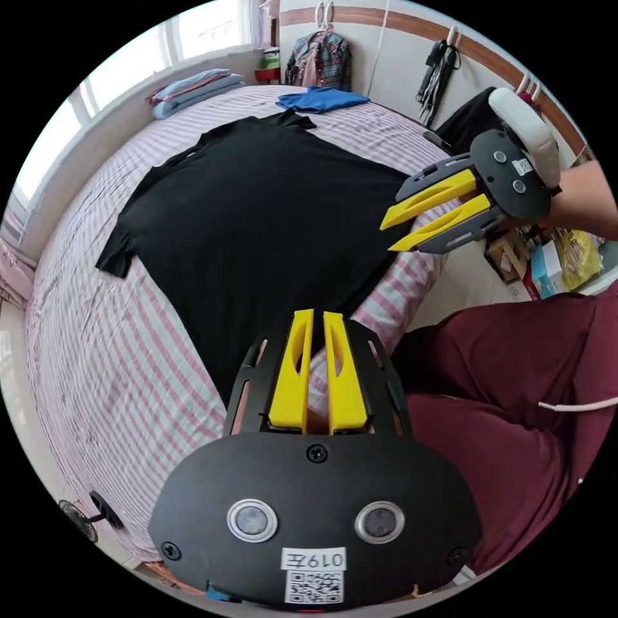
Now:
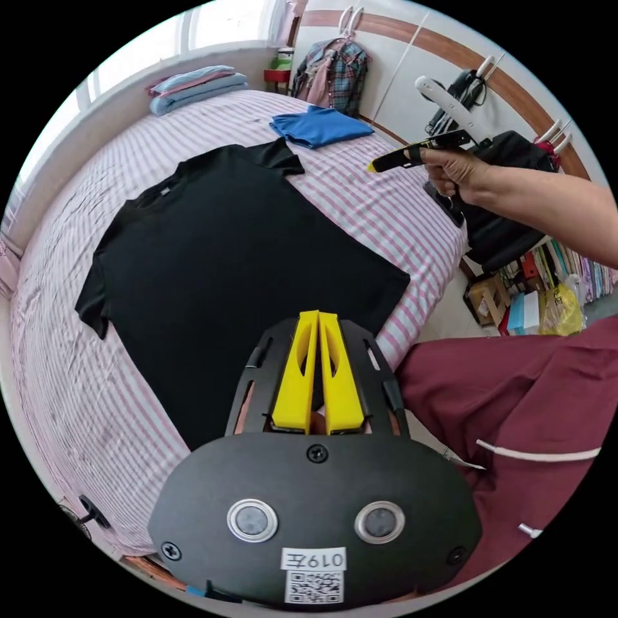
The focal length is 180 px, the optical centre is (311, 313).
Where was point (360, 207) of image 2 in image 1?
[371, 144]
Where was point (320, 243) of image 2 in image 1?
[343, 163]
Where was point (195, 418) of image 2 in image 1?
[222, 328]
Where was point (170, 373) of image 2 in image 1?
[197, 281]
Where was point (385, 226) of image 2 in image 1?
[396, 155]
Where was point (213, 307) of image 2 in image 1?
[248, 212]
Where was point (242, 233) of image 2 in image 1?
[270, 163]
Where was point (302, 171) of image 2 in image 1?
[314, 126]
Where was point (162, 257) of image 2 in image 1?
[193, 192]
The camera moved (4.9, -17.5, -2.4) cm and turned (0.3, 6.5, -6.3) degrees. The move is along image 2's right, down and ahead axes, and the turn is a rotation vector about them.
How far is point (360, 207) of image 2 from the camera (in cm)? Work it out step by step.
Same point in image 1: (371, 144)
Lens distortion: too large to triangulate
Depth ≈ 38.5 cm
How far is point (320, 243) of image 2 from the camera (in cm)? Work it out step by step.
Same point in image 1: (343, 163)
Lens distortion: too large to triangulate
Depth ≈ 34.2 cm
